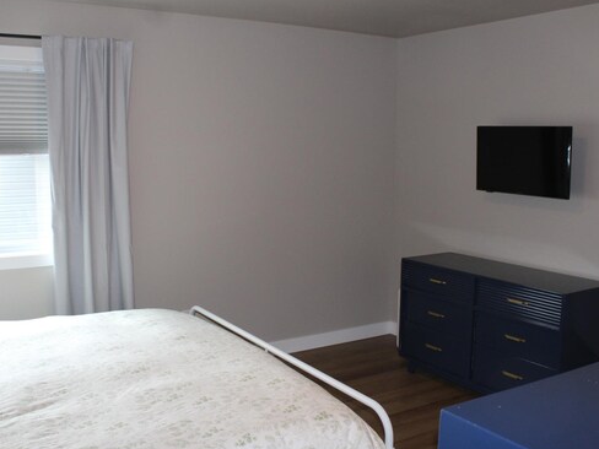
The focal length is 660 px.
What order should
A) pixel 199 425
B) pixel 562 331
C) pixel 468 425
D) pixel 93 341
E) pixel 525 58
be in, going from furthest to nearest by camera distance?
1. pixel 525 58
2. pixel 562 331
3. pixel 93 341
4. pixel 199 425
5. pixel 468 425

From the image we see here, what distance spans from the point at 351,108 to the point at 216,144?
1166 mm

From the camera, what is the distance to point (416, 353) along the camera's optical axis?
4509 millimetres

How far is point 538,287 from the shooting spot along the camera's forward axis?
371 centimetres

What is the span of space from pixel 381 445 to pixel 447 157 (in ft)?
9.78

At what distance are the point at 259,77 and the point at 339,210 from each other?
1.18 meters

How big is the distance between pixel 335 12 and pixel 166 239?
1816 millimetres

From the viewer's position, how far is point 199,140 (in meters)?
4.37

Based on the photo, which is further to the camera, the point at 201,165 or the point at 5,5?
the point at 201,165

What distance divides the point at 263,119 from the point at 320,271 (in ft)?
4.07

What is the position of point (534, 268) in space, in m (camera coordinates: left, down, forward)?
(-1.50, 0.28, 4.27)

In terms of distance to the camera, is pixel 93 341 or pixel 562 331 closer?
pixel 93 341

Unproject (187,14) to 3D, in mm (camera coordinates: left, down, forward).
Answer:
(724, -1356, 4231)

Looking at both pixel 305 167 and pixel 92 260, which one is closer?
pixel 92 260

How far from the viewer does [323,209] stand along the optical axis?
4.98m

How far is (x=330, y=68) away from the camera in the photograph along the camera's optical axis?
16.0 feet

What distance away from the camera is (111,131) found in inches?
156

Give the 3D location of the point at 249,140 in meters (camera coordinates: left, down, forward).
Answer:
(0.35, -0.59, 4.58)

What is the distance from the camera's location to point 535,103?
13.9 ft

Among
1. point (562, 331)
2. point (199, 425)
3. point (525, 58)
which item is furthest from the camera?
point (525, 58)

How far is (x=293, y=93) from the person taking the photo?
15.6 feet

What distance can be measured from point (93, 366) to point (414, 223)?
3142mm

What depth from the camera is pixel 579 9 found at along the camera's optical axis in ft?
12.9
